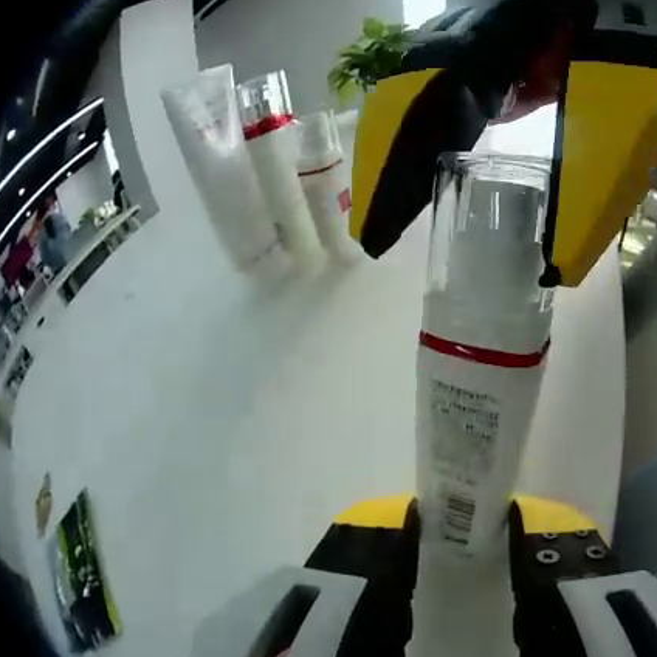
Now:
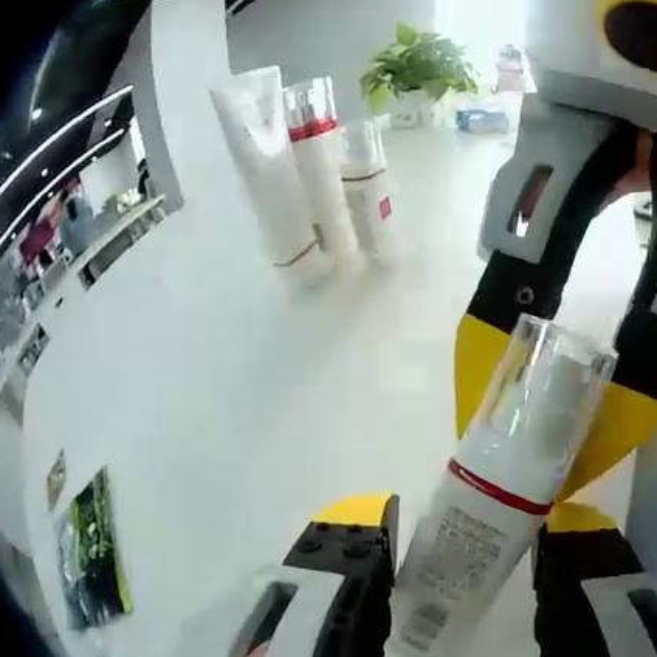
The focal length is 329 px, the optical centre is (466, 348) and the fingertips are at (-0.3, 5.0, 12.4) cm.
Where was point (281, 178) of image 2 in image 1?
[236, 177]
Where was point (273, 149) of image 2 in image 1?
[227, 147]
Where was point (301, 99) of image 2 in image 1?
[256, 96]
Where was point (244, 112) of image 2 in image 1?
[194, 111]
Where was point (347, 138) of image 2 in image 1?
[302, 131]
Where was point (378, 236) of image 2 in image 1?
[338, 230]
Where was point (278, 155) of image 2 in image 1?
[231, 154]
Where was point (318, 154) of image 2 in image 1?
[274, 150]
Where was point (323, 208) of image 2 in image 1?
[281, 205]
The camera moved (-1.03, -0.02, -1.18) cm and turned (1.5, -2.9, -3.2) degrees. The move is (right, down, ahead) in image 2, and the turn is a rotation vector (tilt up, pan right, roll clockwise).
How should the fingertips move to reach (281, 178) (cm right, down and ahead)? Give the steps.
In image 1: (236, 177)
Lens distortion: too large to triangulate
Estimated depth ≈ 18.1 cm
Right of the camera ≈ -13.0 cm
Down from the camera ≈ -11.9 cm
Offset = (right, down, depth) - fingertips = (-13.0, -11.9, 18.1) - (-0.3, 5.0, 12.4) = (-12.7, -16.9, 5.7) cm
If I closed now, would that point be between the fingertips? no
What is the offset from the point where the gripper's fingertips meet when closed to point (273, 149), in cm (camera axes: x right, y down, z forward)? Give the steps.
In image 1: (227, 147)
Lens distortion: too large to triangulate
Estimated depth ≈ 16.5 cm
Right of the camera ≈ -13.2 cm
Down from the camera ≈ -13.6 cm
Offset = (right, down, depth) - fingertips = (-13.2, -13.6, 16.5) - (-0.3, 5.0, 12.4) = (-12.9, -18.6, 4.1) cm
If I closed now, would that point be between the fingertips? no
